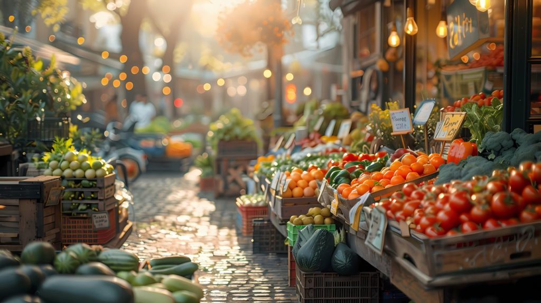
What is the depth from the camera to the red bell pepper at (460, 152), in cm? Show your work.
Edges: (447, 152), (478, 152)
True size parallel to the image plane ≈ 27.7 cm
Size in pixels = 478 − 447 = 31 px
Focal length ≈ 570 px
Distance = focal length × true size / size in pixels = 570 × 27.7 / 31 = 509.3 cm
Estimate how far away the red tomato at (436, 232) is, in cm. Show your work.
Edges: (424, 232), (445, 232)
True size parallel to the image plane ≈ 12.4 cm
Size in pixels = 445 − 424 = 21 px
Distance = focal length × true size / size in pixels = 570 × 12.4 / 21 = 336.6 cm
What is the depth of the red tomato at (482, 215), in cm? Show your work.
Edges: (469, 214), (491, 214)
True size parallel to the image plane ≈ 13.5 cm
Size in pixels = 491 − 469 = 22 px
Distance = focal length × true size / size in pixels = 570 × 13.5 / 22 = 349.8 cm
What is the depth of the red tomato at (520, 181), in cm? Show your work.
Edges: (518, 170), (518, 193)
True size parallel to the image plane ≈ 14.6 cm
Size in pixels = 193 − 170 = 23 px
Distance = focal length × true size / size in pixels = 570 × 14.6 / 23 = 361.8 cm
